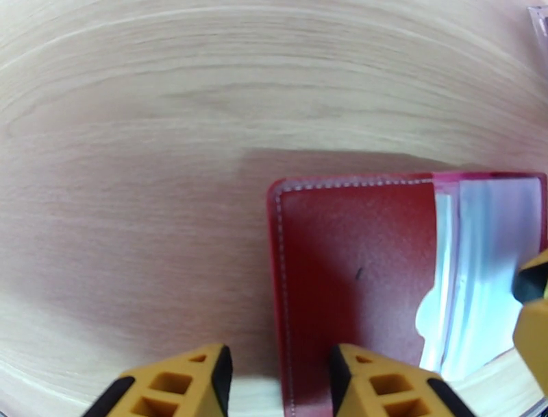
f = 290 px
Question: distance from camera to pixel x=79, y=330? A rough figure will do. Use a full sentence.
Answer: The depth at pixel x=79, y=330 is 4 in.

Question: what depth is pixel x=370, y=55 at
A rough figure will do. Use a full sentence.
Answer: From the lens, pixel x=370, y=55 is about 4 in away.

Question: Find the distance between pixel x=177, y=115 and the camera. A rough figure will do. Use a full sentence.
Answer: Measured from the camera, pixel x=177, y=115 is 4 in away.

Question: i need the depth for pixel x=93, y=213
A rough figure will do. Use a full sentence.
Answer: Pixel x=93, y=213 appears at a camera distance of 4 in.

